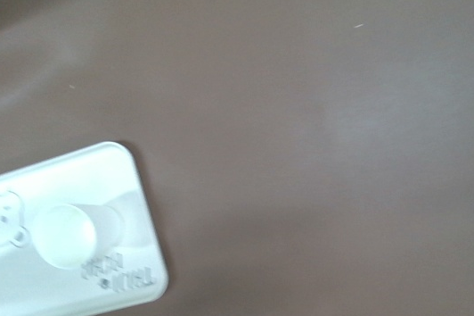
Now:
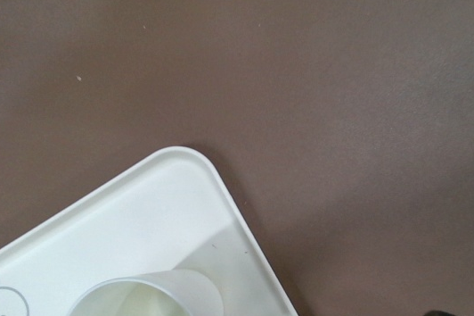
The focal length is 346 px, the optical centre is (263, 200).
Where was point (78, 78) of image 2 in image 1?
[70, 86]
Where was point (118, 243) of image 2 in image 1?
[76, 184]
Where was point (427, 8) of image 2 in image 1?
[261, 101]
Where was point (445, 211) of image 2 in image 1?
[243, 211]
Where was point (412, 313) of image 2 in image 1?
[215, 257]
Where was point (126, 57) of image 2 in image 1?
[99, 82]
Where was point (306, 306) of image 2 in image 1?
[165, 241]
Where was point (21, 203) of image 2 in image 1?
[27, 148]
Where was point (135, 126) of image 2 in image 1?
[97, 123]
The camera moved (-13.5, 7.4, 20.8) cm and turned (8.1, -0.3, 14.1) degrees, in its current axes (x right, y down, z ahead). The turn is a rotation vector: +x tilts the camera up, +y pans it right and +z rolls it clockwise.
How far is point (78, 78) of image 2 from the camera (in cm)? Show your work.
In image 1: (70, 86)
Lens distortion: small
Without the rotation = (70, 86) rotated by (-8.1, 0.3, -14.1) degrees = (62, 186)
Disparity in y = 186 - 78 = 108 px
Pixels from centre = 186 - 200 = -14 px
Depth = (focal length * move down - pixels from centre * move ahead) / disparity = (346 * 7.4 - (-14) * 20.8) / 108 = (2560.4 - (-291.2)) / 108 = 2851.6 / 108 = 26.4 cm
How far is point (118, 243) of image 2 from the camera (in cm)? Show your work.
In image 1: (76, 184)
Lens distortion: small
Without the rotation = (76, 184) rotated by (-8.1, 0.3, -14.1) degrees = (84, 279)
Disparity in y = 279 - 243 = 36 px
Pixels from centre = 279 - 200 = 79 px
Depth = (focal length * move down - pixels from centre * move ahead) / disparity = (346 * 7.4 - 79 * 20.8) / 36 = (2560.4 - 1643.2) / 36 = 917.2 / 36 = 25.5 cm
